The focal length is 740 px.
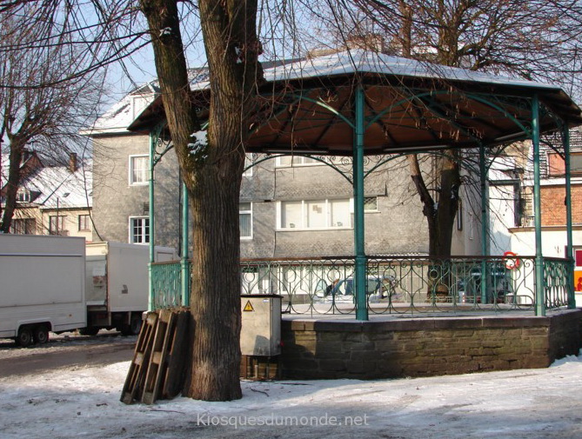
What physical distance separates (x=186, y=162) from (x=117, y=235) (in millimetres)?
28627

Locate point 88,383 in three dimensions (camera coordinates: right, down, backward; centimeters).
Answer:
(-317, 257, -1153)

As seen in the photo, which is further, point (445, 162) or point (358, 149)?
point (445, 162)

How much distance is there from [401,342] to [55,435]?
5.37 metres

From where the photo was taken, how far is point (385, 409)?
351 inches

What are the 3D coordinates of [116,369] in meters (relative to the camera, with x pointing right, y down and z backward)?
(-3.16, 2.71, -13.35)

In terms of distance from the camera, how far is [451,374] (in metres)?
11.4

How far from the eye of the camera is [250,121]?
34.6 feet

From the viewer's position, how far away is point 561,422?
7855 millimetres

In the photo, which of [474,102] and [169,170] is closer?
[474,102]

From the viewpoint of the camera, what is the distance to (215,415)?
8.81 m

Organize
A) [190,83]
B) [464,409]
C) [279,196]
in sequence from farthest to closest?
[279,196] > [190,83] > [464,409]

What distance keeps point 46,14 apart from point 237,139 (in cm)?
345

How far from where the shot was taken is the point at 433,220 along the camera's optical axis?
58.4ft

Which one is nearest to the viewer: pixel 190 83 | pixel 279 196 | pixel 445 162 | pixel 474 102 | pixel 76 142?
pixel 190 83

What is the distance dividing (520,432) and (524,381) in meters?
3.27

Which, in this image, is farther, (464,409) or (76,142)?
(76,142)

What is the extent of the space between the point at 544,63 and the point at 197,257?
11.4 meters

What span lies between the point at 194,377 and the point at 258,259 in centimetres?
305

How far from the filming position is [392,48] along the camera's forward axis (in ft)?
49.5

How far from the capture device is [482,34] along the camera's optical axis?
17.5m

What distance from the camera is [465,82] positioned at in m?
11.7

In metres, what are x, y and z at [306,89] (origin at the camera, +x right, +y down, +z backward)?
(0.25, -2.05, -11.58)
